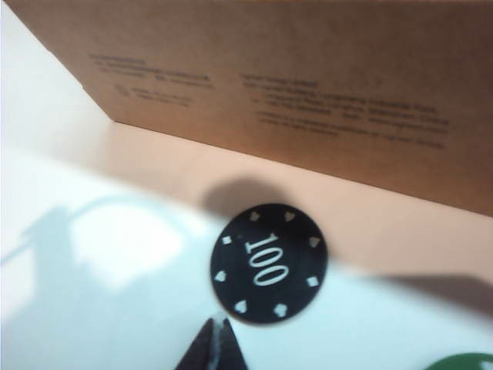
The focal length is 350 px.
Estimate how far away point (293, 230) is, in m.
0.113
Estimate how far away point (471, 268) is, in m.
0.093
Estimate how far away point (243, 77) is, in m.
0.099
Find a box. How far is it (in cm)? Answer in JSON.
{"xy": [370, 92], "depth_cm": 8.2}
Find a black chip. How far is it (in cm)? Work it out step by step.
Position in the image: (269, 258)
Edge pixels: (254, 322), (283, 204)
Size in the image = √((283 - 254)² + (322 - 204)²) = 122 px
True size ≈ 3.8 cm
Depth = focal length · true size / size in the image = 350 · 3.8 / 122 = 10.9 cm
